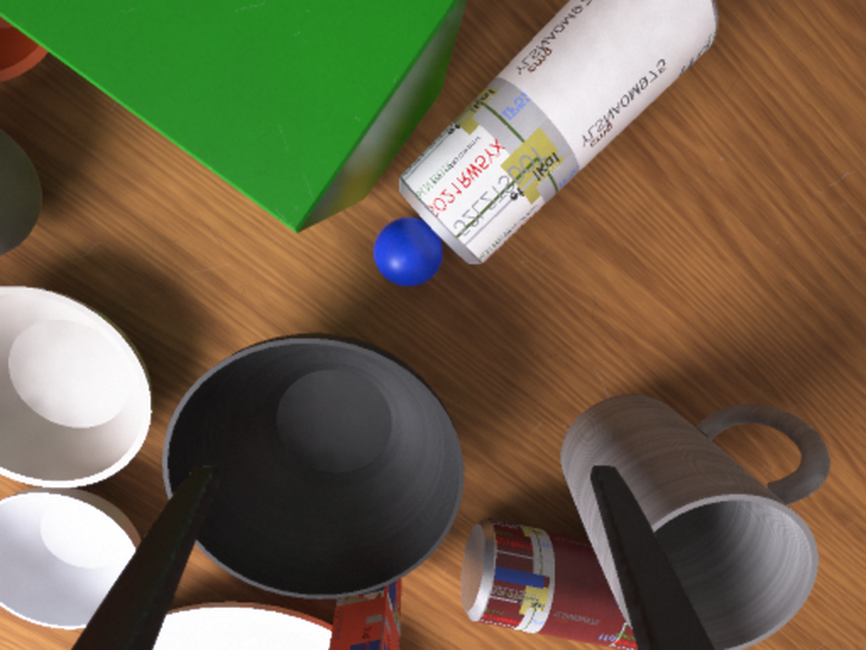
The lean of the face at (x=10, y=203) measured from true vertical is 11 deg.
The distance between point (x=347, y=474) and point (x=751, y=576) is 20.4 centimetres.
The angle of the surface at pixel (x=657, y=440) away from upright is 2 deg.
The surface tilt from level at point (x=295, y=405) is 0 deg.
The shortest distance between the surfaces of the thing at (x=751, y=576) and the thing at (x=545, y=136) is 10.9 centimetres.
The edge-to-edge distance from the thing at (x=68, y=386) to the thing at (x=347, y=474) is 2.8 centimetres.
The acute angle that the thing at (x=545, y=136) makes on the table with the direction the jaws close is 44 deg.
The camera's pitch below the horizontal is 73 deg.
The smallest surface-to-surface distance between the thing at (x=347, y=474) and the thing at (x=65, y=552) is 6.3 centimetres.
